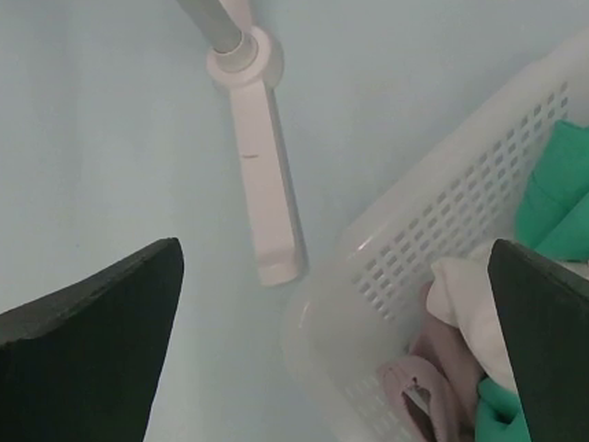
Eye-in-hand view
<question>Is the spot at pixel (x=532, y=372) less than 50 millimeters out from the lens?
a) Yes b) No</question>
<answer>b</answer>
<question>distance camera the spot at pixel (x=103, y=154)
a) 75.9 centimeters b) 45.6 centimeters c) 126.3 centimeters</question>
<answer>b</answer>
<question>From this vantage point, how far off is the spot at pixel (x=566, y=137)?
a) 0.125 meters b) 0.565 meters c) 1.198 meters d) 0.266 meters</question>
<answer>d</answer>
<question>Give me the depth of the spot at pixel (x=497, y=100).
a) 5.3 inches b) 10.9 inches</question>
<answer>b</answer>
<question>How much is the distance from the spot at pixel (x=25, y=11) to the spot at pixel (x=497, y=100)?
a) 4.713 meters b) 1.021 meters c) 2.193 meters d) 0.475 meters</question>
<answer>d</answer>
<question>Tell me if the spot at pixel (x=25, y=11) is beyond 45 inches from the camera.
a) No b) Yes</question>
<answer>a</answer>
